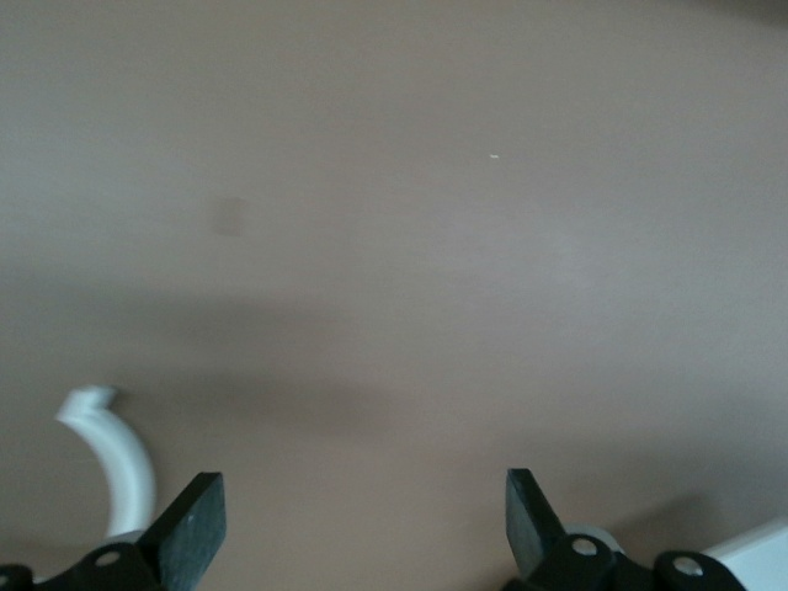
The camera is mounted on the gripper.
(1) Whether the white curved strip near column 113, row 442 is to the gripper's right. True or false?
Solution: false
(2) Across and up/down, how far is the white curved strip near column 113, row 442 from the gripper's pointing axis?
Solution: 20.8cm to the left, 6.4cm down
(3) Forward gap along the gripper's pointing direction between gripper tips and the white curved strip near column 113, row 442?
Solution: 19.4cm
